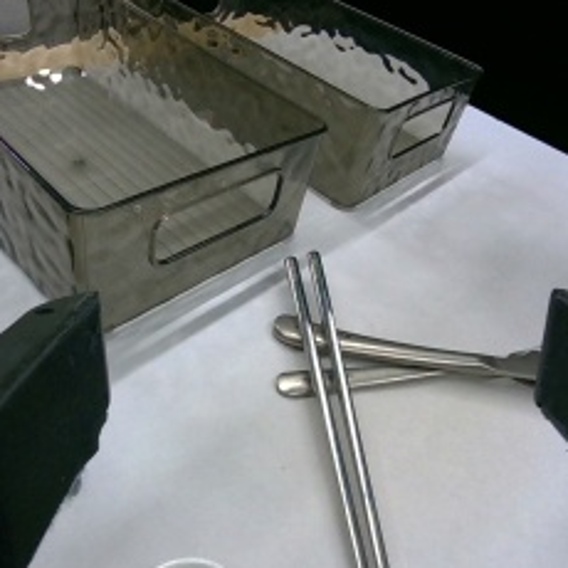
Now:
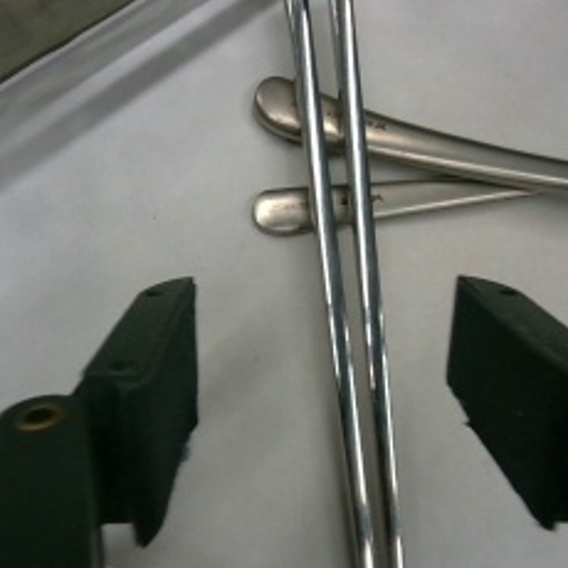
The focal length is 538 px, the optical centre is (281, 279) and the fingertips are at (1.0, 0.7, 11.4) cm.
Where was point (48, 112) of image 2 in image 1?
[158, 333]
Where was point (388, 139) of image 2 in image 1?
[354, 344]
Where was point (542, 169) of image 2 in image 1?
[449, 357]
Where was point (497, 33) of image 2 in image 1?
[412, 292]
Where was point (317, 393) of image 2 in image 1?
[325, 489]
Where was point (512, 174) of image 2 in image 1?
[431, 360]
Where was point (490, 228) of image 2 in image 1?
[424, 395]
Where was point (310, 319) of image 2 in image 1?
[315, 444]
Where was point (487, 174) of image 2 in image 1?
[416, 361]
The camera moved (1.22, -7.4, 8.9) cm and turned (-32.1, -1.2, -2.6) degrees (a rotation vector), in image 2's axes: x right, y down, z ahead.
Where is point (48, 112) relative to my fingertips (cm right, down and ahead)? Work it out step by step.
Same point in image 1: (158, 333)
Lens distortion: small
Without the rotation = (158, 333) rotated by (32.1, 1.2, 2.6) degrees = (162, 6)
Parallax in x = 162 - 48 = 114 px
Pixels from centre = 162 - 281 = -119 px
Depth = (focal length × move right - pixels from centre × move ahead) / parallax = (538 × 1.22 - (-119) × 8.9) / 114 = (656.36 - (-1059.1)) / 114 = 1715.46 / 114 = 15.0 cm
Right of the camera = (x - centre x) × depth / focal length = (48 - 281) × 15.0 / 538 = -6.5 cm
Down from the camera = (y - centre y) × depth / focal length = (112 - 279) × 15.0 / 538 = -4.7 cm
Offset = (right, down, depth) - fingertips = (-6.5, -4.7, 15.0) - (1.0, 0.7, 11.4) = (-7.5, -5.4, 3.6) cm
Between the fingers? no
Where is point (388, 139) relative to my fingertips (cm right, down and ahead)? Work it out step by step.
Same point in image 1: (354, 344)
Lens distortion: small
Without the rotation = (354, 344) rotated by (32.1, 1.2, 2.6) degrees = (377, 30)
Parallax in y = 30 - 139 = -109 px
Pixels from centre = 30 - 279 = -249 px
Depth = (focal length × move down - pixels from centre × move ahead) / parallax = (538 × (-7.4) - (-249) × 8.9) / (-109) = (-3981.2 - (-2216.1)) / (-109) = -1765.1 / (-109) = 16.2 cm
Right of the camera = (x - centre x) × depth / focal length = (388 - 281) × 16.2 / 538 = 3.2 cm
Down from the camera = (y - centre y) × depth / focal length = (139 - 279) × 16.2 / 538 = -4.2 cm
Offset = (right, down, depth) - fingertips = (3.2, -4.2, 16.2) - (1.0, 0.7, 11.4) = (2.2, -4.9, 4.8) cm
Between the fingers? no
